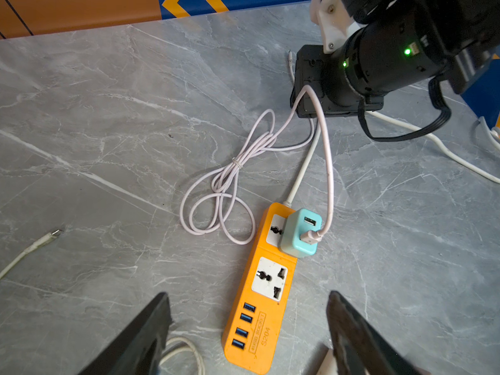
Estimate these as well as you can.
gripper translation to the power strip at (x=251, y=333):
Right: 0.1 centimetres; down: 13.0 centimetres; forward: 6.1 centimetres
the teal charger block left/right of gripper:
Right
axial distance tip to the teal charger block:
10.9 centimetres
